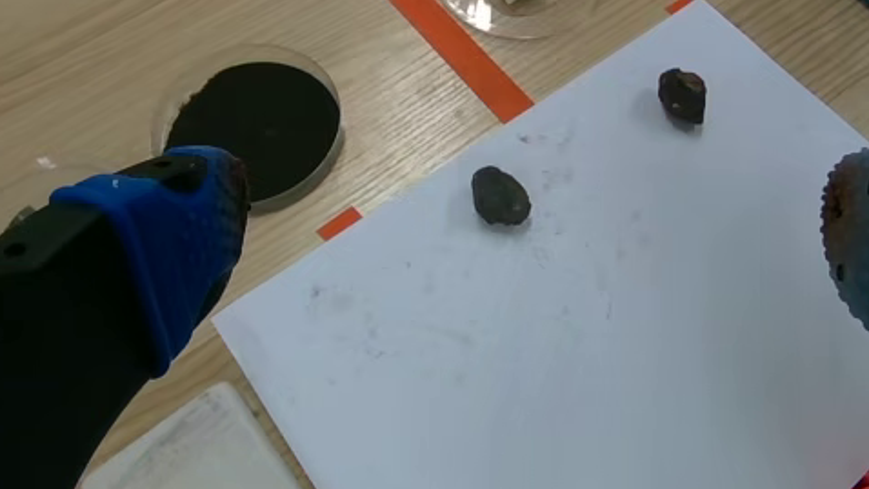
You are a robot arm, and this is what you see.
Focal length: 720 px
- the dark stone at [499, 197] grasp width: 1.0in
